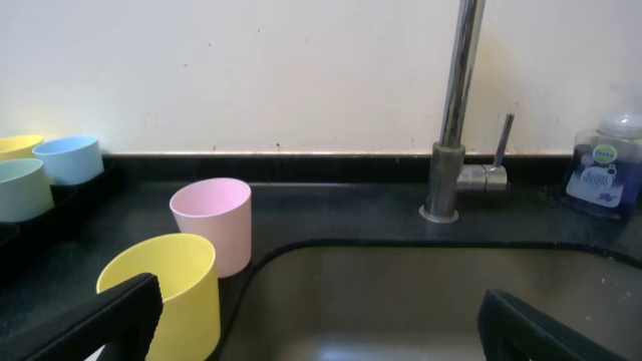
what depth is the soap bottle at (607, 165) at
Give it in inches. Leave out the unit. 16
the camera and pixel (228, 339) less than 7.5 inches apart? No.
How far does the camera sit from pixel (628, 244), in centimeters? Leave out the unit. 37
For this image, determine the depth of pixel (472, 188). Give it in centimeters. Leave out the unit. 40
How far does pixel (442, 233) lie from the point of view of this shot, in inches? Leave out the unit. 16
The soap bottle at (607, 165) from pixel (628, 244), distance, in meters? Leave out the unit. 0.10
